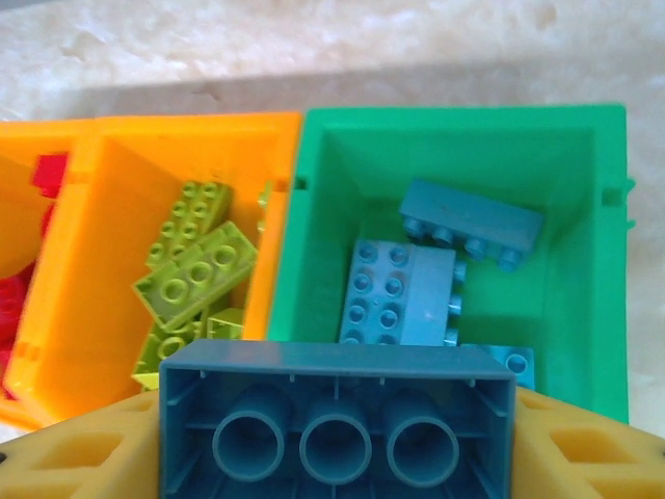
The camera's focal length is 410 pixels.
Is the distance from the camera to point (197, 154) smaller than the distance from the camera to point (509, 242)? Answer yes or no.
=> No
how far behind the light blue studded plastic brick at (338, 416), depth-wise, is the green rectangular plastic bin at (457, 135)?
=> 0.09 meters farther.
How distant is the green rectangular plastic bin at (457, 135) from the light blue studded plastic brick at (338, 416)?
=> It's about 0.12 meters.
what is distance of point (530, 276) to the camera
=> Roughly 0.21 meters from the viewpoint.
which one is more distant point (46, 311) or point (335, 37)
=> It's point (335, 37).
camera to point (319, 347) distance pls
=> I'd estimate 0.08 meters.
If you stretched a string from point (319, 347) straight to point (197, 154), how long would it be?
=> Estimated: 0.17 meters.
